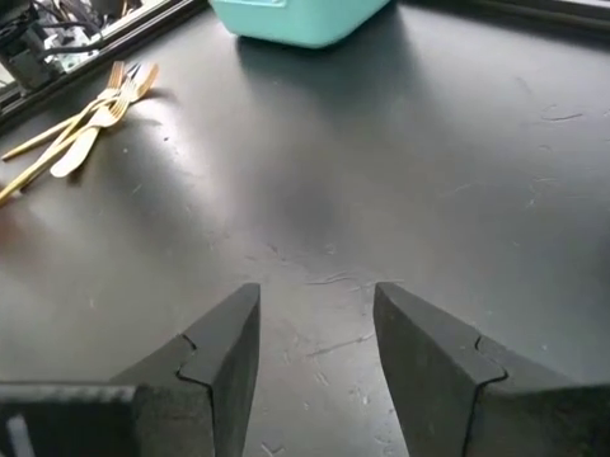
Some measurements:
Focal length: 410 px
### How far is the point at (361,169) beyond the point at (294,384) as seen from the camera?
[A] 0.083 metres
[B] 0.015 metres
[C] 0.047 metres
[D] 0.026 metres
A

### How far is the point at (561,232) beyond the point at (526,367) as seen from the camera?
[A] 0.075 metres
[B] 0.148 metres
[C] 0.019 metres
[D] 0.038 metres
B

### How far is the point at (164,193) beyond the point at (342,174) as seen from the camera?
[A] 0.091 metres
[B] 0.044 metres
B

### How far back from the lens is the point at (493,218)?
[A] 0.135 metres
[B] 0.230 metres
B

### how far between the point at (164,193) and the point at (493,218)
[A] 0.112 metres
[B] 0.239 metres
B

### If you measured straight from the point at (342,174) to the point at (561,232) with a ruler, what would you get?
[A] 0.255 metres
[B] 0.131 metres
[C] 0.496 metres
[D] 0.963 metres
B

